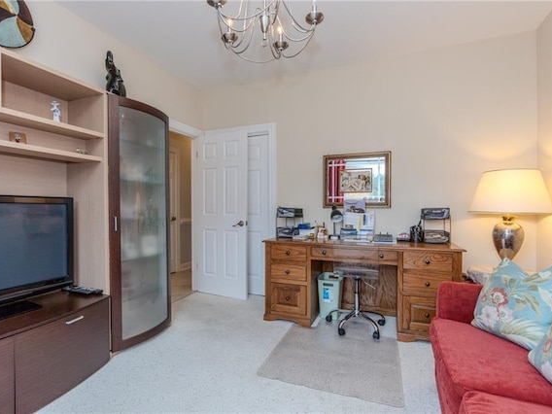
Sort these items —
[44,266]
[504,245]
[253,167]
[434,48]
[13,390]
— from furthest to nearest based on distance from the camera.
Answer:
[253,167], [434,48], [504,245], [44,266], [13,390]

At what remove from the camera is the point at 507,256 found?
2.38m

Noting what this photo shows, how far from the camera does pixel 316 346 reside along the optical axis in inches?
90.8

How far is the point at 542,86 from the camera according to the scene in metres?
2.44

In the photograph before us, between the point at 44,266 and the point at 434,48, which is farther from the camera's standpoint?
the point at 434,48

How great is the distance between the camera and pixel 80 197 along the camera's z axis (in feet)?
7.04

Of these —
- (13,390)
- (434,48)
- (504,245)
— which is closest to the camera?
(13,390)

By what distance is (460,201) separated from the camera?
275cm

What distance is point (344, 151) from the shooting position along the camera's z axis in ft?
10.3

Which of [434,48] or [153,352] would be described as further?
[434,48]

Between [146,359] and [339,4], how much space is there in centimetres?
301

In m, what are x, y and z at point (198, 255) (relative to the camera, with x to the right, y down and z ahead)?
(-1.02, 0.63, 3.73)

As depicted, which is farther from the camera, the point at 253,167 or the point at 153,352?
the point at 253,167

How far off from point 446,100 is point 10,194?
3.66 meters

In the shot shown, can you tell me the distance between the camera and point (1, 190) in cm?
180

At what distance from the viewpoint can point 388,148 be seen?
9.78ft

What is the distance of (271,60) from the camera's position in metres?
2.76

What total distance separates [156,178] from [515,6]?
125 inches

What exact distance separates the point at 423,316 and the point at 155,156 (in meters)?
2.65

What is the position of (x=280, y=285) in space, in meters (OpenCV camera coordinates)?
(0.04, 0.77, 2.79)

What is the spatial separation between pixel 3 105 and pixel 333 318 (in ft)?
10.1

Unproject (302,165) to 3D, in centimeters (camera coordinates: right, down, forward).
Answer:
(31, -48, 331)

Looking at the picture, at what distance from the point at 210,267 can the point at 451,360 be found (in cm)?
286
